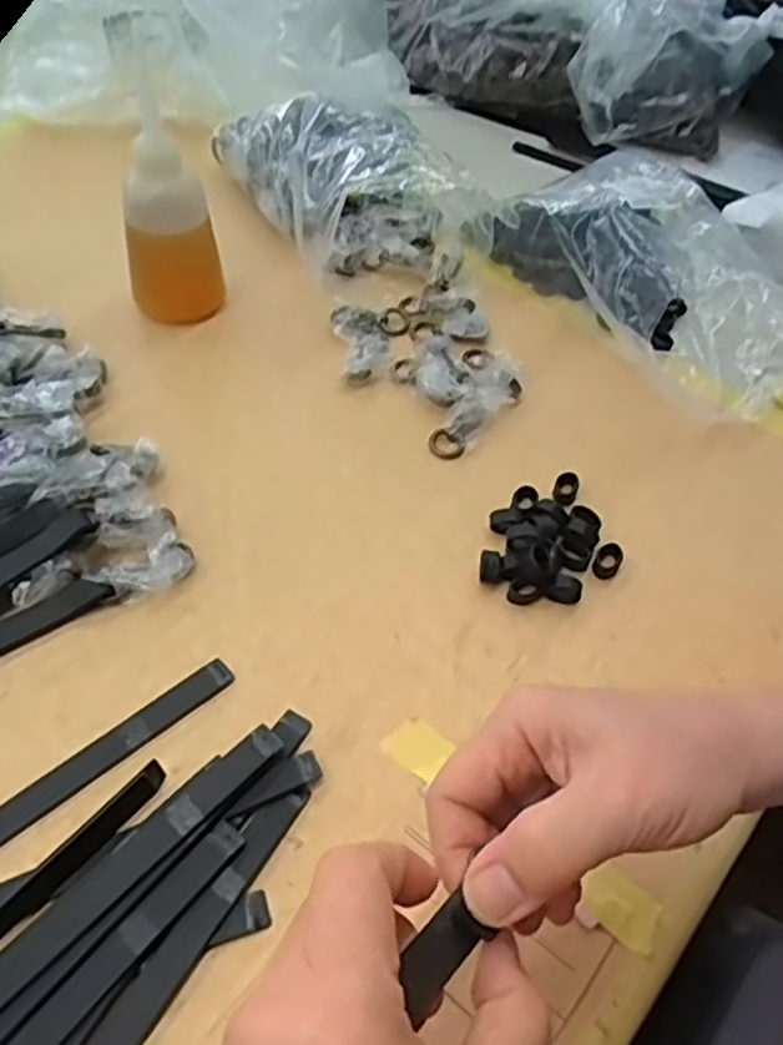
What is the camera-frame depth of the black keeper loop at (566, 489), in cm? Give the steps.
Edge pixels: (567, 471), (567, 506)
Actual size across the line of sight ≈ 2.1 cm
Size in pixels = 506 - 471 = 35 px
Focal length ≈ 780 px
Depth = focal length · actual size / size in pixels = 780 · 2.1 / 35 = 46.8 cm
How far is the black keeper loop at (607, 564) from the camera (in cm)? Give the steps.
Edge pixels: (607, 543), (607, 580)
Actual size across the line of sight ≈ 2.1 cm
Size in pixels = 580 - 543 = 37 px
Depth = focal length · actual size / size in pixels = 780 · 2.1 / 37 = 44.3 cm
